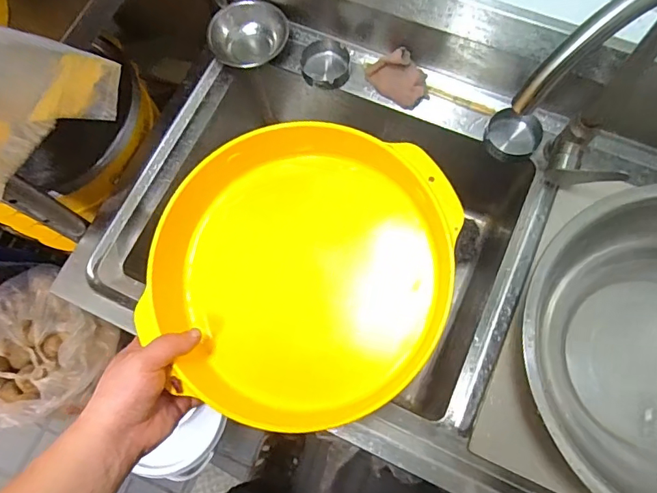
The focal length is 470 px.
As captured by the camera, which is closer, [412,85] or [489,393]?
[489,393]

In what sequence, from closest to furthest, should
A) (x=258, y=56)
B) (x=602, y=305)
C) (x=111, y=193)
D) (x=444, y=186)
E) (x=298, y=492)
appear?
(x=444, y=186) < (x=602, y=305) < (x=111, y=193) < (x=258, y=56) < (x=298, y=492)

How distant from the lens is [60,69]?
0.400 m

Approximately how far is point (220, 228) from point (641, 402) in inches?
21.74

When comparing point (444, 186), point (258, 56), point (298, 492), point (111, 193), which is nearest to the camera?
point (444, 186)

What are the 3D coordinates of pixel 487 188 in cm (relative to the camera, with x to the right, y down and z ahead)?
(27.8, -10.2, 81.8)

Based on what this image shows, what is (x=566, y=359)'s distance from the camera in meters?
0.593

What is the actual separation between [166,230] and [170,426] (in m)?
0.196

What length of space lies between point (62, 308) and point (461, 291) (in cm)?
92.0

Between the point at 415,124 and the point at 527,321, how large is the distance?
1.445 ft

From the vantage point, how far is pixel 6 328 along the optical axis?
1149 millimetres

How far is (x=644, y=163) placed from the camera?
0.669 meters

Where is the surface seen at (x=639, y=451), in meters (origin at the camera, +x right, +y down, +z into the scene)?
(0.367, 0.241, 0.551)

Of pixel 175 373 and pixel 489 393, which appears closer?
pixel 175 373

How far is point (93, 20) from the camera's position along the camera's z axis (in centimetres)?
55.8

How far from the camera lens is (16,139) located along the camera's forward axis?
466mm

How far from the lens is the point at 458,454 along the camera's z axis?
0.580 meters

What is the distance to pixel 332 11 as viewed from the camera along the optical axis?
30.51 inches

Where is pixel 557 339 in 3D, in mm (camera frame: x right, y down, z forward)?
(289, 118, 590)

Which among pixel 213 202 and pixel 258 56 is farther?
pixel 258 56

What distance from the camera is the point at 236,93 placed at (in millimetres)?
858

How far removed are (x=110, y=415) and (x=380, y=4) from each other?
2.173 ft

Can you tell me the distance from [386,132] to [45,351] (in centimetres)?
98.8
